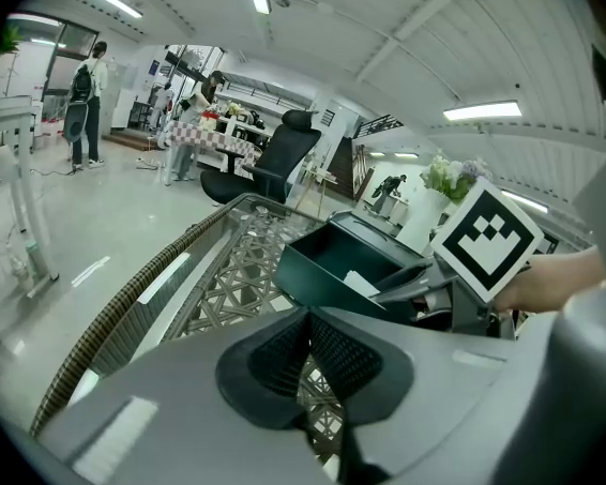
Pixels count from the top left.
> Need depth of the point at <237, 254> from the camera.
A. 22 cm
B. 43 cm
A. 22 cm
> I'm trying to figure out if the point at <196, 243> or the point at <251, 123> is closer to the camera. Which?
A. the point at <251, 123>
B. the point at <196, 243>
B. the point at <196, 243>
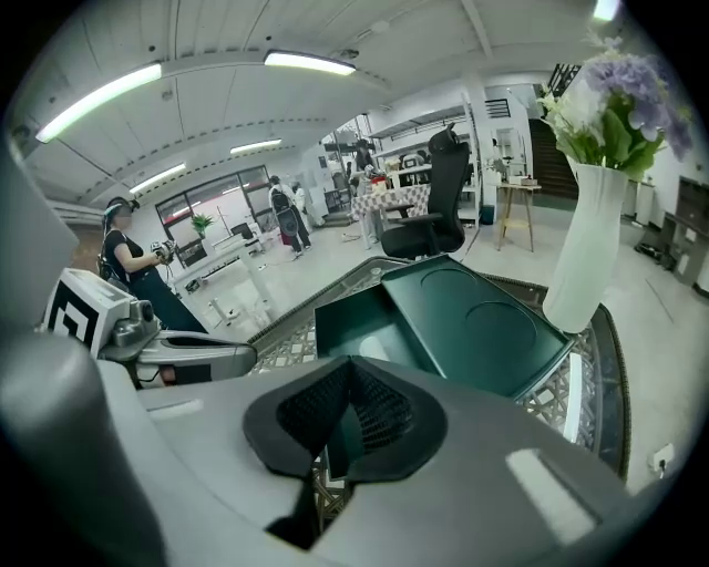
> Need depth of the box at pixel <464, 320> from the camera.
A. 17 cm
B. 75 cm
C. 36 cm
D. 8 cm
A. 17 cm
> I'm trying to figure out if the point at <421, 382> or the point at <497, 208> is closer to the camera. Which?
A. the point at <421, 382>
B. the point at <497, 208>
A. the point at <421, 382>
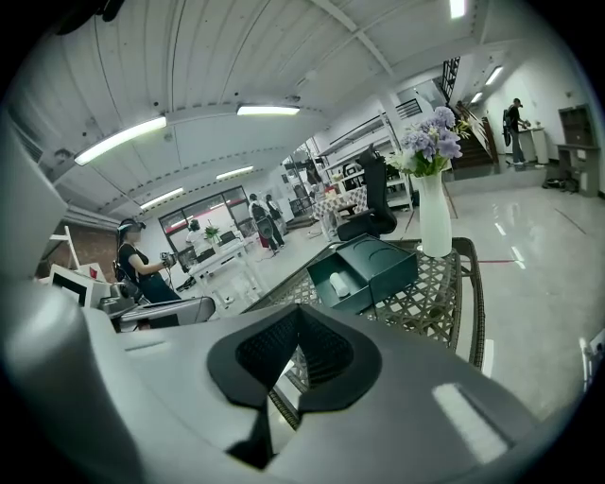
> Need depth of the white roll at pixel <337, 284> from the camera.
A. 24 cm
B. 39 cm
B. 39 cm
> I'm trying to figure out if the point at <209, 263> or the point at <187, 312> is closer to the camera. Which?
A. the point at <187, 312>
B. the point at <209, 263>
A. the point at <187, 312>
